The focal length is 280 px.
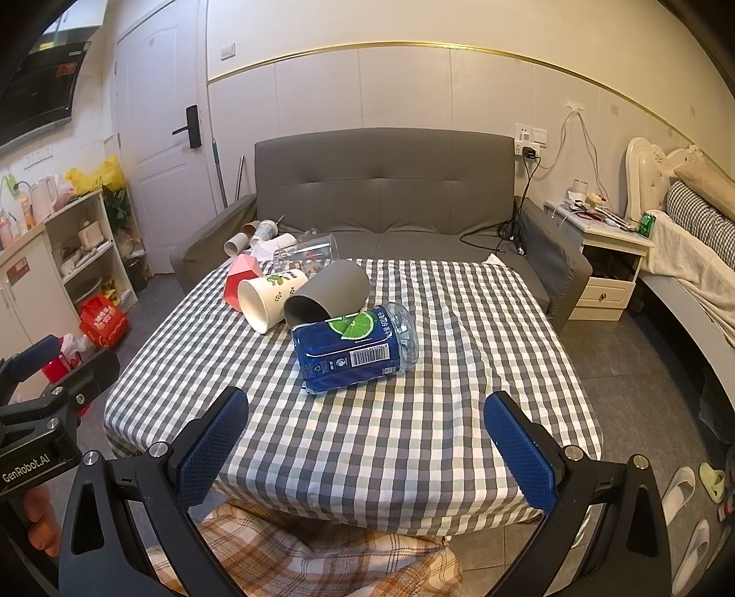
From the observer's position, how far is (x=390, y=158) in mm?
1051

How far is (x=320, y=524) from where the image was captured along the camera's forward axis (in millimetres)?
323

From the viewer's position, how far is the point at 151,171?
1.254m

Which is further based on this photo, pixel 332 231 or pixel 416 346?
pixel 332 231

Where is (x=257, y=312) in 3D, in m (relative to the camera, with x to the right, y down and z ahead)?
(-0.149, 0.004, 0.364)

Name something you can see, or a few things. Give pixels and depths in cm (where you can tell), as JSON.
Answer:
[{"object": "nightstand", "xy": [602, 256], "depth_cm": 103.0}, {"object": "pink cup", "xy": [241, 279]}]

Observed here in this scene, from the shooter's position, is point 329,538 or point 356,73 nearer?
point 329,538

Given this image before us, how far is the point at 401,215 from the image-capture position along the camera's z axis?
114.5 centimetres

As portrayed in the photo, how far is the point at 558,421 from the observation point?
0.710 feet

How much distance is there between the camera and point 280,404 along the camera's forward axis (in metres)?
0.260

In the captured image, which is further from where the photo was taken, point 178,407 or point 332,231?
point 332,231

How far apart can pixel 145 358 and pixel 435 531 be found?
414 mm

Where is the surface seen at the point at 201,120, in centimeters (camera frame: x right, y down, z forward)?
(-88.6, -100.7, 106.8)

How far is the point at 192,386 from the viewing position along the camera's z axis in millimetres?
273

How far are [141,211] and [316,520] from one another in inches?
83.39

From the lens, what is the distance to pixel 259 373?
11.58 inches

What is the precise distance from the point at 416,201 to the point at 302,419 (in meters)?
1.055

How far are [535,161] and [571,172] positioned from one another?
0.817 feet
